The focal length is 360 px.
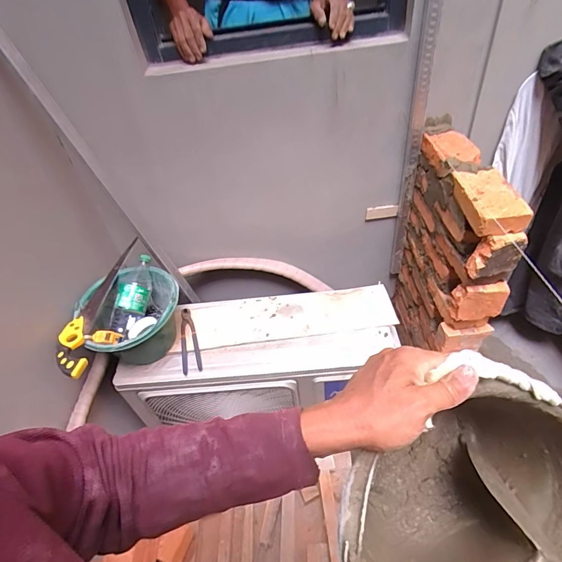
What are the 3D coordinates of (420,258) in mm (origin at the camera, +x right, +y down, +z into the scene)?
(424, -70, 1110)

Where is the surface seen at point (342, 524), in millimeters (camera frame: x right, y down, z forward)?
(51, 200, 300)

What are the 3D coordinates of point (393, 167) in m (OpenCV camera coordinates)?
(0.335, -0.338, 1.086)

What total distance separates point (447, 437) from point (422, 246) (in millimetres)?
723

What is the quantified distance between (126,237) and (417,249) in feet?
2.878

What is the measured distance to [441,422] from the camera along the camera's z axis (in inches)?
18.21

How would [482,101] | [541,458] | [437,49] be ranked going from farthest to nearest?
[482,101] > [437,49] > [541,458]

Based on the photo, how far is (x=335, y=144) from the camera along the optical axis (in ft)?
3.448

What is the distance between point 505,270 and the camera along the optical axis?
793mm

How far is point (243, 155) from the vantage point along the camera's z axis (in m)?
1.075

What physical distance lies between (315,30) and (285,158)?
0.322m

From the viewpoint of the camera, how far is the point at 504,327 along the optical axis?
4.833ft

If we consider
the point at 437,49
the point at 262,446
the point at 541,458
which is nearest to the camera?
the point at 262,446

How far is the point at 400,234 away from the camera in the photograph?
1.222 meters

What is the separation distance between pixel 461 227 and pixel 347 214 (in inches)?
16.63

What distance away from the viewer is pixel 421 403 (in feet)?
0.894

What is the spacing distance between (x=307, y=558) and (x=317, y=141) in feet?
3.969

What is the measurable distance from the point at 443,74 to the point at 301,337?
78.7 cm

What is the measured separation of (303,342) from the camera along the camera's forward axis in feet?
3.389

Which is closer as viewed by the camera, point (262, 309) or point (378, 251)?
point (262, 309)

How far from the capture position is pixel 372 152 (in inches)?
41.93

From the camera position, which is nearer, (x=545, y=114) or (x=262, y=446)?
(x=262, y=446)

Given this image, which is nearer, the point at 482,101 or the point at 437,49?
the point at 437,49
